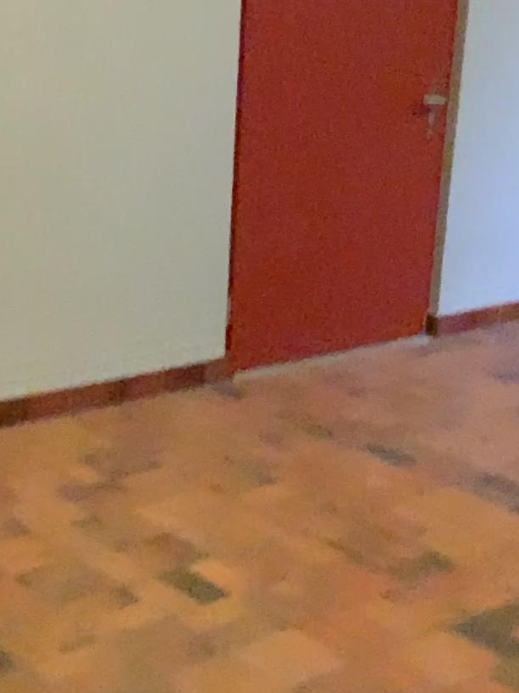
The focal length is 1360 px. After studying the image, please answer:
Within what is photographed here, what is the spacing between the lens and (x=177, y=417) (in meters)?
4.57

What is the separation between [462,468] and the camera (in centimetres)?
424

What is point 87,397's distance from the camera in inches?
185

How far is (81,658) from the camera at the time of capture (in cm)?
301

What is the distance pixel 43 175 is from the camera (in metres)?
4.41

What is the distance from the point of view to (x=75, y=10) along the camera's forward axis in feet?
14.2

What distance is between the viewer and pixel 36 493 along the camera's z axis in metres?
3.94

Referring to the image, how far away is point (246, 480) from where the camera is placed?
409cm

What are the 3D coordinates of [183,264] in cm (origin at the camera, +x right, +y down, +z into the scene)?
(-28, -29, 489)

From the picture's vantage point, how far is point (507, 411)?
474 centimetres
